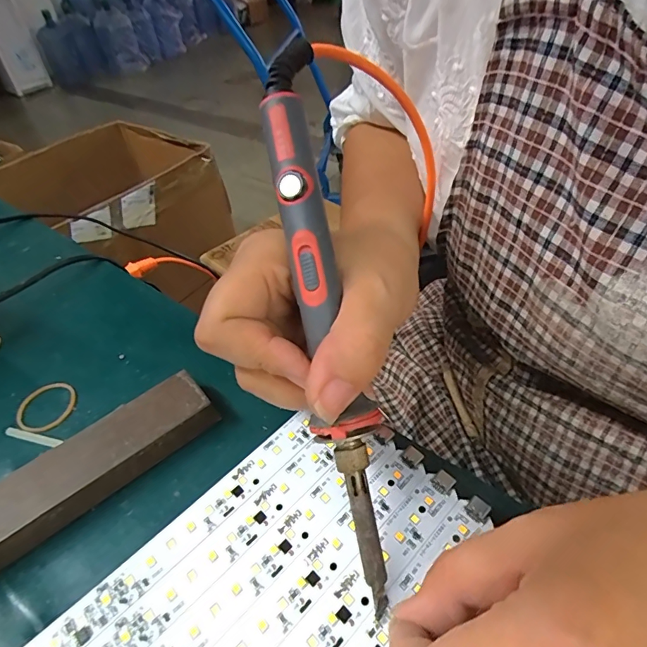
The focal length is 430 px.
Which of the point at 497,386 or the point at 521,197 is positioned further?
the point at 497,386

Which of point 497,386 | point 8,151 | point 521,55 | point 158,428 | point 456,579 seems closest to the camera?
point 456,579

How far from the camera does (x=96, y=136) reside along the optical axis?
111.8 cm

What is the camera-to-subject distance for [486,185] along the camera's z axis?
22.0cm

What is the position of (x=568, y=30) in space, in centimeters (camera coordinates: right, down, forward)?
(9.4, -11.3, 16.7)

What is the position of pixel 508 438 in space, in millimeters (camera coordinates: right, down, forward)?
(119, 74, 280)

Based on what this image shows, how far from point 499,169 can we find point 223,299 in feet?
0.480

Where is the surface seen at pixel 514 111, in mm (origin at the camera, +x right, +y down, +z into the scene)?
(86, -95, 195)

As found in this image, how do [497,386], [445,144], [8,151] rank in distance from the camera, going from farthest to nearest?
[8,151]
[497,386]
[445,144]

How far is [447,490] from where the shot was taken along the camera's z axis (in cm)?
19.1

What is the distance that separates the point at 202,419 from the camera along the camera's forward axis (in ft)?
0.747

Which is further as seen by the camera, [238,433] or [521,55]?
[238,433]

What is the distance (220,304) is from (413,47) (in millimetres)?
189

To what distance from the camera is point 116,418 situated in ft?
0.735

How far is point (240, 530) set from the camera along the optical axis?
0.623 feet

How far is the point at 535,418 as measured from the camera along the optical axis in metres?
0.264

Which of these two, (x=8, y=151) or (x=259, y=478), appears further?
(x=8, y=151)

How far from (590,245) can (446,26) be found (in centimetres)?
13.3

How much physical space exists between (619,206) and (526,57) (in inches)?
3.00

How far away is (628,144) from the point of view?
162 mm

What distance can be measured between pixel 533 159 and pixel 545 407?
14.3cm

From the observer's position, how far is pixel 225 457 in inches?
8.85

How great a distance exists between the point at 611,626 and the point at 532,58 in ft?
0.651
